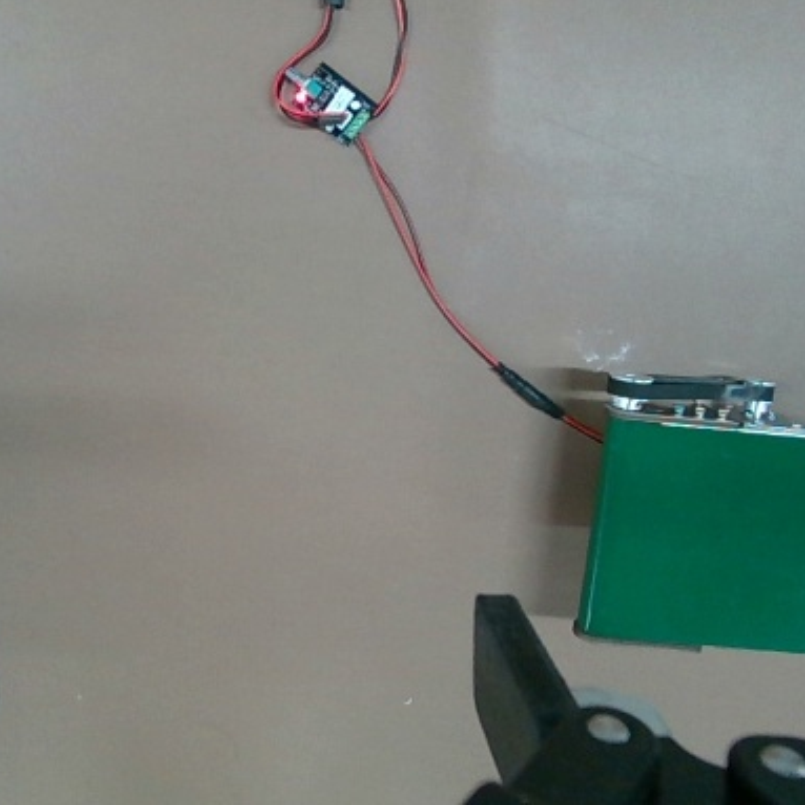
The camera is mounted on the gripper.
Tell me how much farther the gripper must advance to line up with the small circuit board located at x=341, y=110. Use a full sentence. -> Along where the gripper points, the separation between its tips and the small circuit board located at x=341, y=110 is 40.4 centimeters.
